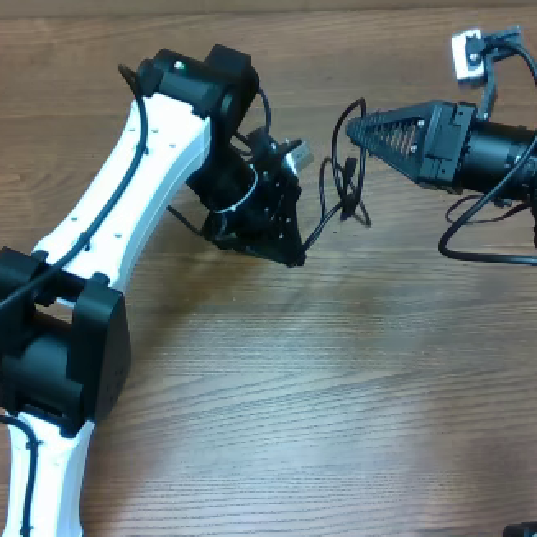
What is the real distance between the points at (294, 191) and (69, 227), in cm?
26.6
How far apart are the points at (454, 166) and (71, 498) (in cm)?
42.2
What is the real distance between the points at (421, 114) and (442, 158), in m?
0.053
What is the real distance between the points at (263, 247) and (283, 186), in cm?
6.3
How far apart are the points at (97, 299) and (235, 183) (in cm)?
24.8
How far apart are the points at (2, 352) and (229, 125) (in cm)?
26.2
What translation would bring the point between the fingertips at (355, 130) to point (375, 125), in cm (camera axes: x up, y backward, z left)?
0.2, 1.4, -1.5
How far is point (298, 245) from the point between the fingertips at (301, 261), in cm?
2.3
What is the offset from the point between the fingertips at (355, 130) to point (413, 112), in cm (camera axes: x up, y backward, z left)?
0.8, 3.5, -4.3
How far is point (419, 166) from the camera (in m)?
0.618
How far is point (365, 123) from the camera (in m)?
0.650
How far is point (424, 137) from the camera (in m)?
0.624
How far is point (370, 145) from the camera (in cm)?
64.8
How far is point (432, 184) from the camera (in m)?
0.593
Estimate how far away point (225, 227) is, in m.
0.741
